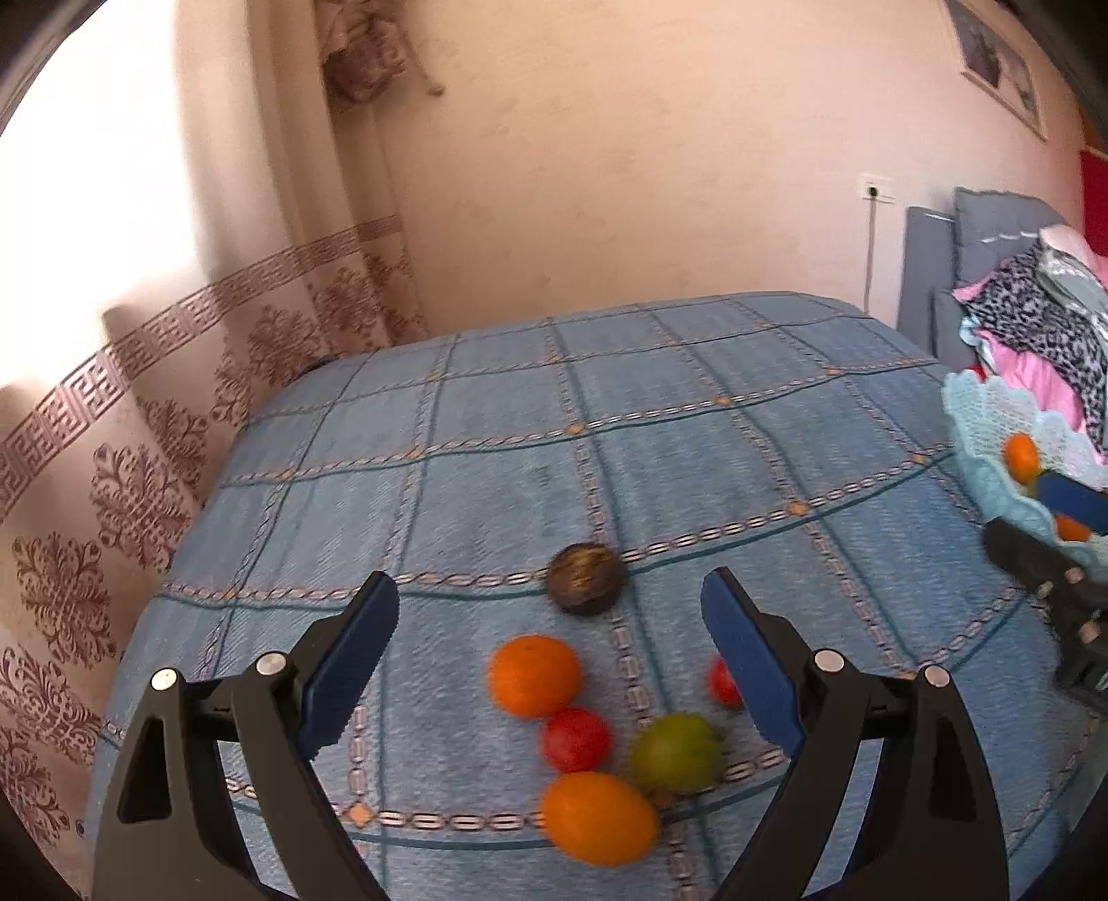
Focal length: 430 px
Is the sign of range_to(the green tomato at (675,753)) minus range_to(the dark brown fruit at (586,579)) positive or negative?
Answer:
negative
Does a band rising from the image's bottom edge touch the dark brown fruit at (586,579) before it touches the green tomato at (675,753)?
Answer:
no
